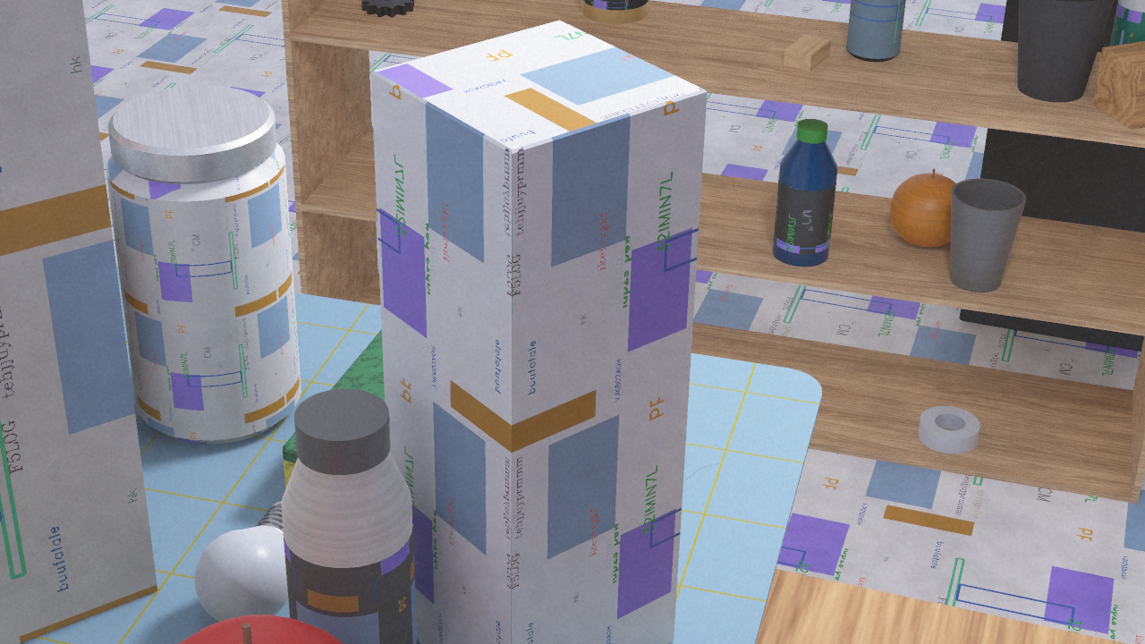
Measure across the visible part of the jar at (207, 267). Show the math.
Actual span ≈ 14.7 cm
Opposite edges: (185, 85), (230, 442)
Span in the image = √((230 - 185)² + (442 - 85)²) = 360 px
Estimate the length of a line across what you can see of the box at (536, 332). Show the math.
Actual span ≈ 10.1 cm
Opposite edges: (382, 332), (691, 332)
Span in the image = 691 - 382 = 309 px
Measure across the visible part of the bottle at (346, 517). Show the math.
Actual span ≈ 4.1 cm
Opposite edges: (282, 520), (411, 515)
Span in the image = √((411 - 282)² + (520 - 515)²) = 129 px
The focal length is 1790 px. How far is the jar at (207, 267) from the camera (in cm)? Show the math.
Depth = focal length × actual span / span in the image = 1790 × 14.7 / 360 = 73.1 cm
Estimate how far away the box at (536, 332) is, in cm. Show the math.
Depth = focal length × actual span / span in the image = 1790 × 10.1 / 309 = 58.5 cm
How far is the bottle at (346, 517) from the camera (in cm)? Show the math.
Depth = focal length × actual span / span in the image = 1790 × 4.1 / 129 = 56.9 cm
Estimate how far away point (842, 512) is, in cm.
178.6
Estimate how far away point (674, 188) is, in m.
0.545
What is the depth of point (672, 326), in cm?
57.1
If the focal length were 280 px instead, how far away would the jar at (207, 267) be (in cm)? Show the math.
Depth = focal length × actual span / span in the image = 280 × 14.7 / 360 = 11.4 cm
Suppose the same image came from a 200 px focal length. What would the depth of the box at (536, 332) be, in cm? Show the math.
Depth = focal length × actual span / span in the image = 200 × 10.1 / 309 = 6.5 cm
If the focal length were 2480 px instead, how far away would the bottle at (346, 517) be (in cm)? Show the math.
Depth = focal length × actual span / span in the image = 2480 × 4.1 / 129 = 78.8 cm
